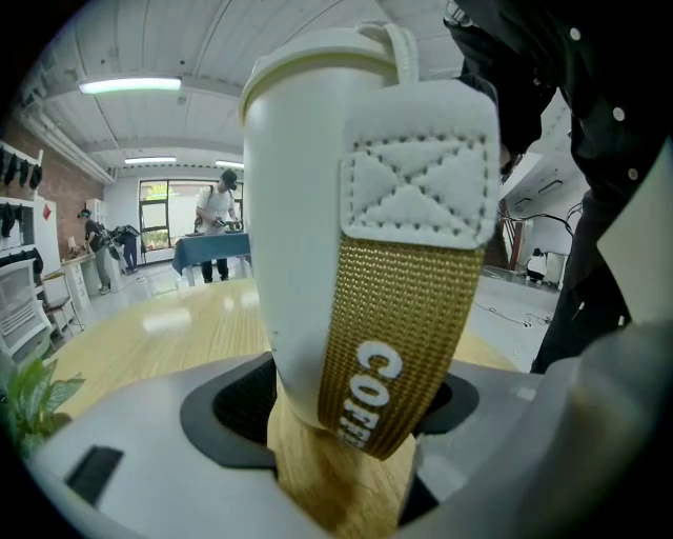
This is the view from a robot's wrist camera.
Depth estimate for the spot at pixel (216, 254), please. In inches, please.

approximately 53 in

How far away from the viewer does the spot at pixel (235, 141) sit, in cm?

approximately 265 cm

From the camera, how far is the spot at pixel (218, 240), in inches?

approximately 53 in

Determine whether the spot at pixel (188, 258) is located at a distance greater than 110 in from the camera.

no

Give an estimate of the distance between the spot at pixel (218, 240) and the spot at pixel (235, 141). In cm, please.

approximately 314 cm

